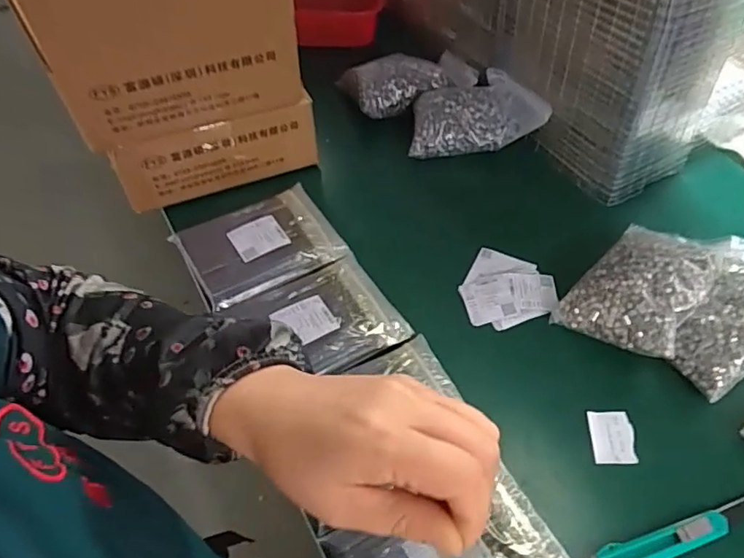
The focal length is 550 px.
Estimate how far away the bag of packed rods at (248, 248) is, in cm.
68.9
